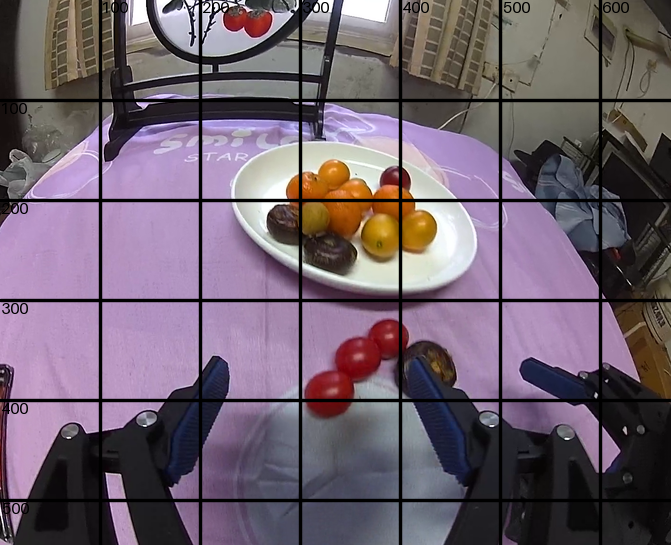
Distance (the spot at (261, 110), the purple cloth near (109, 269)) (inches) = 13.3
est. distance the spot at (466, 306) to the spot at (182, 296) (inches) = 9.8
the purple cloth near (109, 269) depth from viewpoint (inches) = 7.9
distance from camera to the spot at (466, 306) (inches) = 10.0
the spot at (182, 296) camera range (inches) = 8.0
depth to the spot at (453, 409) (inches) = 3.1
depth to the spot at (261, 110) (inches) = 15.9
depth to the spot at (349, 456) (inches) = 6.0
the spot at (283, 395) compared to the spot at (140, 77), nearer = spot at (283, 395)
